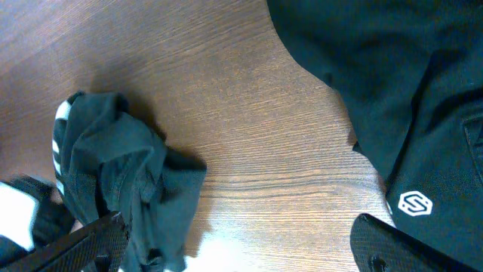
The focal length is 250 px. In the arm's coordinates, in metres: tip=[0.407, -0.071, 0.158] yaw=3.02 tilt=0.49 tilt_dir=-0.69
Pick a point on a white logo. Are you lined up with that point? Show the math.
White logo: at (415, 204)
Spot straight below the gripper: (308, 144)
Offset right in the picture ≈ 0.090 m
Offset up in the picture ≈ -0.037 m
Picture right, in the arm's axes = (cos(yaw), sin(yaw)) = (cos(3.02), sin(3.02)) = (-0.993, 0.121)
Picture up, in the arm's axes = (-sin(yaw), cos(yaw)) = (-0.121, -0.993)
Move = offset right × picture right + offset up × picture up = 0.090 × (-0.993, 0.121) + (-0.037) × (-0.121, -0.993) = (-0.085, 0.048) m
Target = tip + move = (0.407, -0.071) + (-0.085, 0.048) = (0.322, -0.023) m
Distance to move = √((-0.085)² + 0.048²) = 0.098 m
Lined up (within 0.02 m)? 0.098 ≥ 0.02, so no
